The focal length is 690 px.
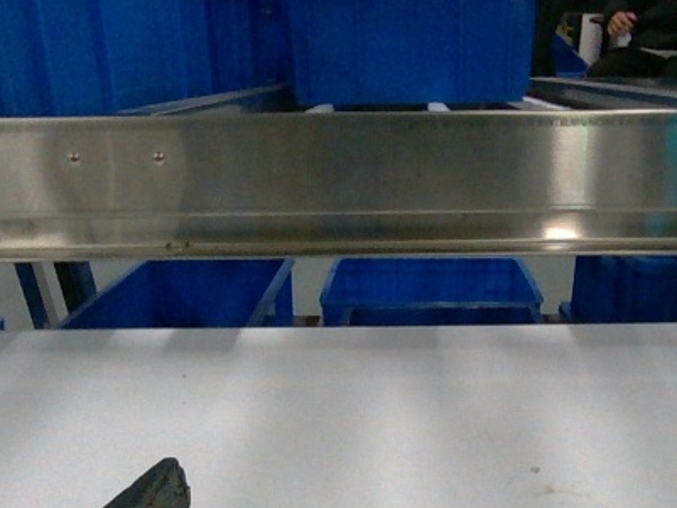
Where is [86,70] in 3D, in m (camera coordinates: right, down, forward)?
(-0.193, -0.141, 0.574)

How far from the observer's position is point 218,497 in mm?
395

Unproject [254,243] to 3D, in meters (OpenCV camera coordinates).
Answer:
(-0.059, -0.006, 0.501)

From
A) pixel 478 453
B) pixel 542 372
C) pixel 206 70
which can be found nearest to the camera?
pixel 478 453

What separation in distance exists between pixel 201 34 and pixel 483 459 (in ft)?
2.13

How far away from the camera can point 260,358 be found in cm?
53.6

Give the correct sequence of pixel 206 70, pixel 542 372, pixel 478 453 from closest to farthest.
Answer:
pixel 478 453 → pixel 542 372 → pixel 206 70

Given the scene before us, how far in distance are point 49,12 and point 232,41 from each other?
448mm

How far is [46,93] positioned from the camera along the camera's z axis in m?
0.53

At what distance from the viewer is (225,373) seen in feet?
1.70

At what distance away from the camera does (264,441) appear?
0.44 metres

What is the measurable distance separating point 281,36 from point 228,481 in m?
0.75

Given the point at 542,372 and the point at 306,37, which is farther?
the point at 306,37

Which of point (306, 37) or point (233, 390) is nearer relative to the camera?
point (233, 390)

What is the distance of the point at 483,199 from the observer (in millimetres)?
476

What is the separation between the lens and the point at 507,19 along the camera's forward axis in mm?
916

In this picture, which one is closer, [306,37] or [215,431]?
[215,431]

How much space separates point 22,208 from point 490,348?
350 millimetres

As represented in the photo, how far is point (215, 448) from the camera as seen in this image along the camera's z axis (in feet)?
1.44

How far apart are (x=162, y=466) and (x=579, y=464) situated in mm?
358

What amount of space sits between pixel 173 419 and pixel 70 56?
285 mm

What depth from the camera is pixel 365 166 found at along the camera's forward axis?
47.4 cm

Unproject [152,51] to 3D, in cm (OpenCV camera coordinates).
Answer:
(-18.0, -19.8, 72.5)
